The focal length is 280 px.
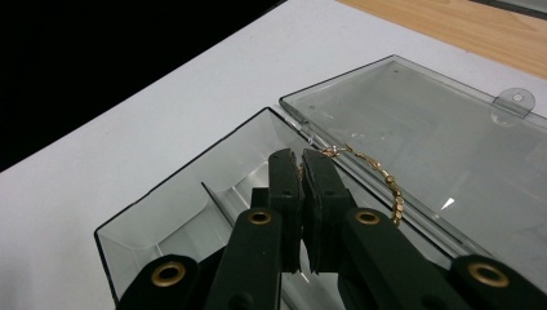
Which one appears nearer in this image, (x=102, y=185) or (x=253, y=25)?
(x=102, y=185)

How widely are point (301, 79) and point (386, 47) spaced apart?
3.16 inches

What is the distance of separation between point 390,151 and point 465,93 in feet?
0.239

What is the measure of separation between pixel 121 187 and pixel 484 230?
0.805 feet

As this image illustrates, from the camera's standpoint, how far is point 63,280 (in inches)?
7.36

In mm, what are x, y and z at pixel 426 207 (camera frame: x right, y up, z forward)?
(85, -29, 154)

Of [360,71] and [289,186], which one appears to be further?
[360,71]

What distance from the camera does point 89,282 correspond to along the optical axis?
0.182m

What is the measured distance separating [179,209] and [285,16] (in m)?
0.246

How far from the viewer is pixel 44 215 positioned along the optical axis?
8.87 inches

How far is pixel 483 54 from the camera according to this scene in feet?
0.795

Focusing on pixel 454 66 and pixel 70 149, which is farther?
pixel 70 149

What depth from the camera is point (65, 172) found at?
24.9cm

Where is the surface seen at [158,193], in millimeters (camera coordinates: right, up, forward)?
(-64, -21, 157)

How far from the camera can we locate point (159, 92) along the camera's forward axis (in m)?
0.286

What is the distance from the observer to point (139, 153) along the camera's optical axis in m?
0.242

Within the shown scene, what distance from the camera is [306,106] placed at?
174mm

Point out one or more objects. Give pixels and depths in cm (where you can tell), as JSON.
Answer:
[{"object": "divided clear box", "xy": [194, 212]}, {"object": "open lid", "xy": [439, 142], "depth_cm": 18.1}]
